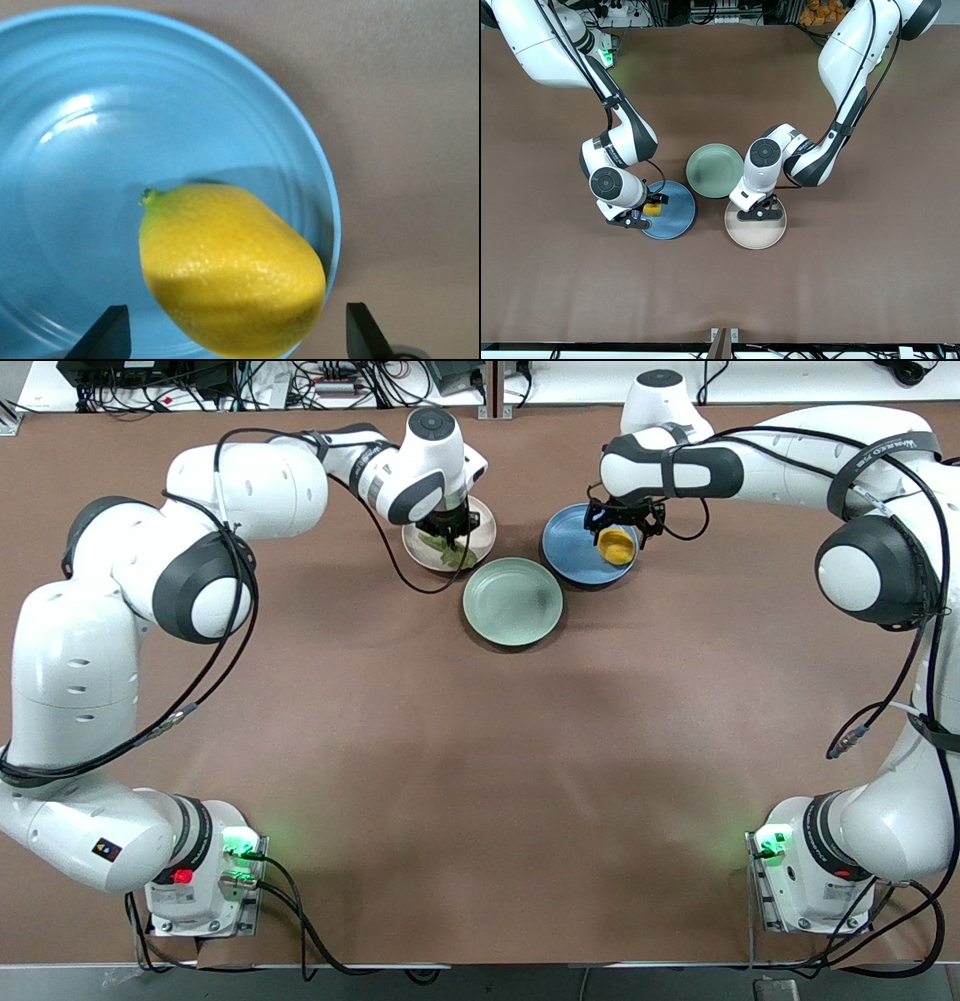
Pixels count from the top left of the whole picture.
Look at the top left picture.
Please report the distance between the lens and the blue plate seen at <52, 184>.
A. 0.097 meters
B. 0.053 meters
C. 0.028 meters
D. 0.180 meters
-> D
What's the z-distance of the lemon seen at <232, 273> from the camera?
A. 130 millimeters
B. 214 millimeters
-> A
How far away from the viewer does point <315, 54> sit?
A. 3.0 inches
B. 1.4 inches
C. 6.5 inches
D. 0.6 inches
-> C
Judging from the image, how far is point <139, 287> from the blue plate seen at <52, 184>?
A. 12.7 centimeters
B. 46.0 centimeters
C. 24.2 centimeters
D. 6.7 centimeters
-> D
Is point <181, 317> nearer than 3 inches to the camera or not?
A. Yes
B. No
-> B
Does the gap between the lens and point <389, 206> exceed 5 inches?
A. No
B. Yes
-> B
